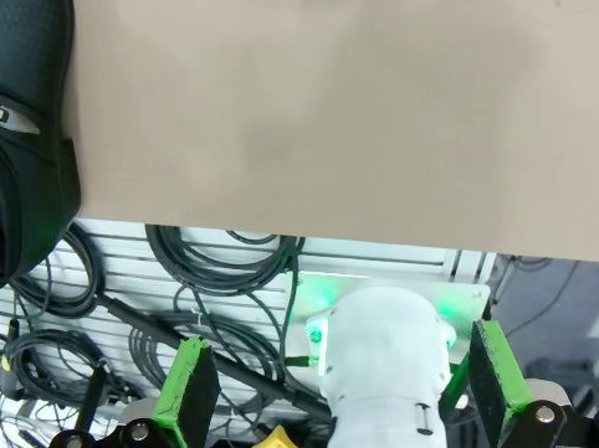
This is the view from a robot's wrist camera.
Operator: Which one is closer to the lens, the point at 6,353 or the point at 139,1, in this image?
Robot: the point at 139,1
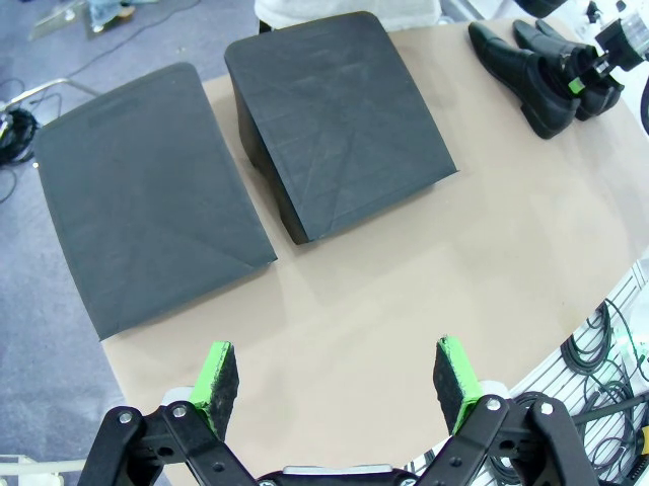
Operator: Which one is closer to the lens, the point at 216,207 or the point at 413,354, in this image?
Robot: the point at 216,207
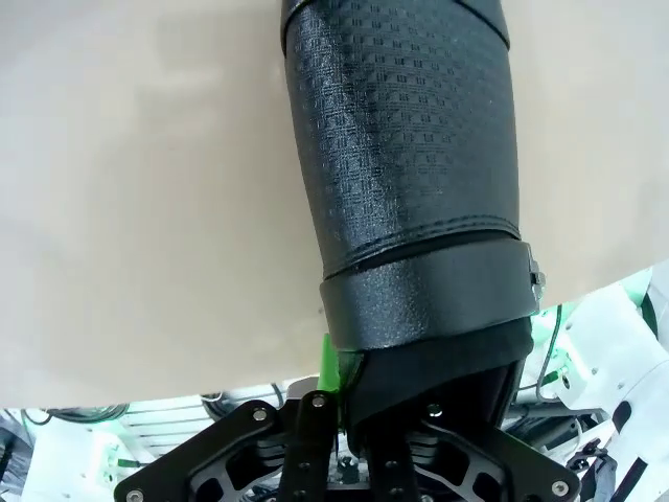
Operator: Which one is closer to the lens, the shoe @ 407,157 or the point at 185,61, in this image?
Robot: the shoe @ 407,157
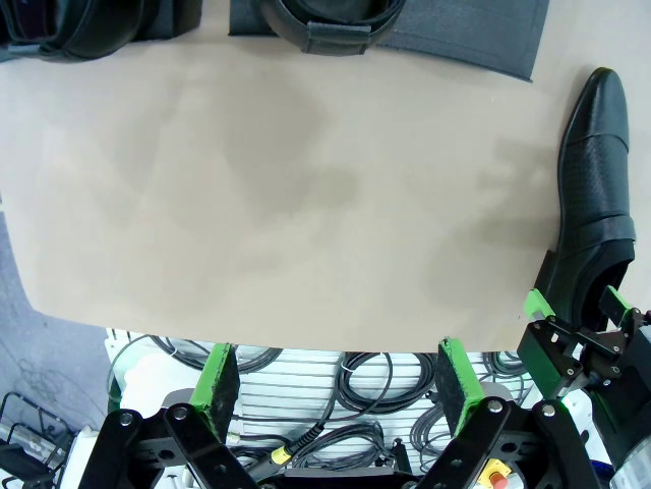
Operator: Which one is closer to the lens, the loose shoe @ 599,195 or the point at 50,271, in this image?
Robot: the loose shoe @ 599,195
